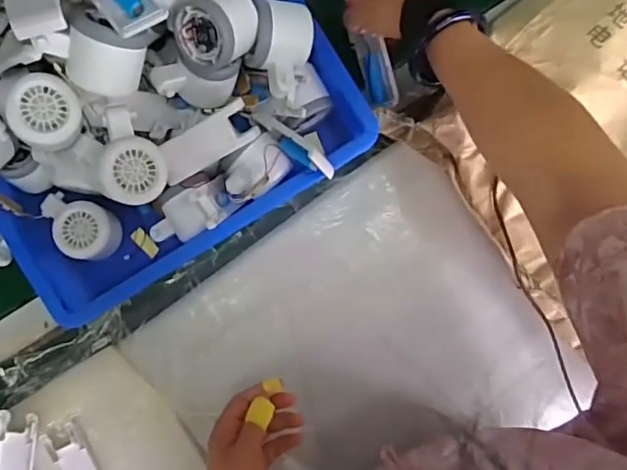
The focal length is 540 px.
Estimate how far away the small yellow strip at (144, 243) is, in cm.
58.3
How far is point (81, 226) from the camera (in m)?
0.53
